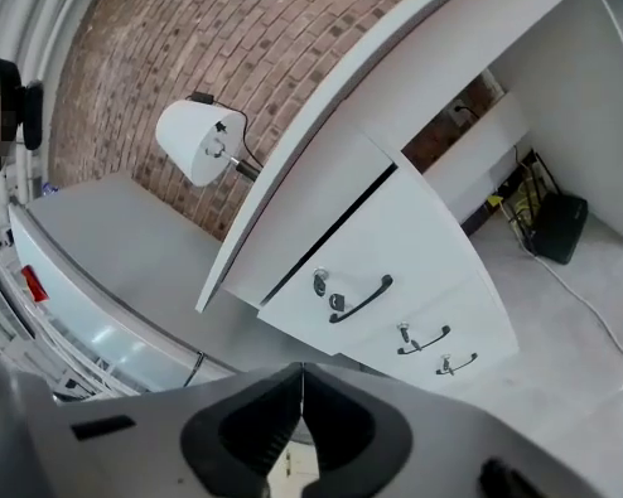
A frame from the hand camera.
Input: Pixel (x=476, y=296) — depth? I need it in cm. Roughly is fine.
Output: Depth: 25 cm.
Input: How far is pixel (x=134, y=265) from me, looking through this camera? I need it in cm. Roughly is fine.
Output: 45 cm or so.
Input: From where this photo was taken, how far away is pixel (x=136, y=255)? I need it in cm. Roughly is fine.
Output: It's 48 cm away.
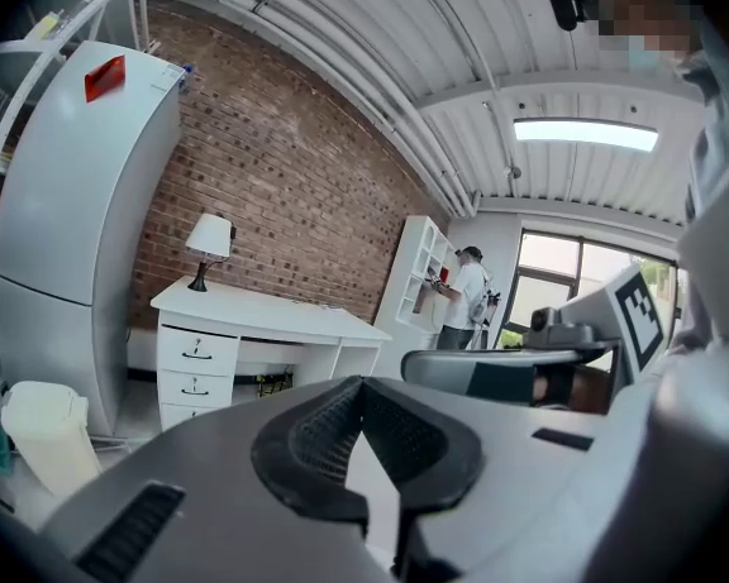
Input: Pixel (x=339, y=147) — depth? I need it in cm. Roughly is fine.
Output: Depth: 137 cm.
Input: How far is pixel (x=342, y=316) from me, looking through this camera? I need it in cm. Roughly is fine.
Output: 138 cm or so.
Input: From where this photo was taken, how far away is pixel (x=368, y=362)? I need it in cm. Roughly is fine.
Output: It's 128 cm away.
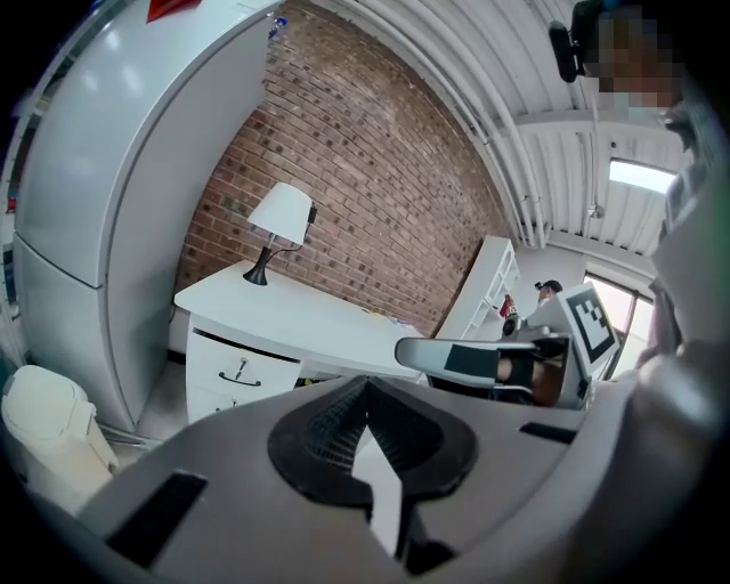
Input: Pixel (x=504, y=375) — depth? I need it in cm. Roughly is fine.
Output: Depth: 9 cm.
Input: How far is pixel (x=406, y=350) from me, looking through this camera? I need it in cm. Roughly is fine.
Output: 13 cm or so.
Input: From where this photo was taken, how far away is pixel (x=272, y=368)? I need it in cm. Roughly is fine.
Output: It's 41 cm away.
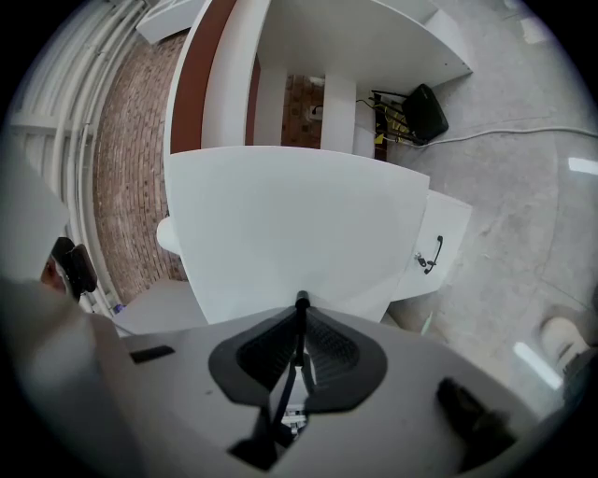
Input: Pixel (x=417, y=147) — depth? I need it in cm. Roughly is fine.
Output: Depth: 47 cm.
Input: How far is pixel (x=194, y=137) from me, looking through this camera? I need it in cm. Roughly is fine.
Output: 17 cm or so.
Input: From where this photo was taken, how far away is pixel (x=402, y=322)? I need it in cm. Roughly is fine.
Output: It's 54 cm away.
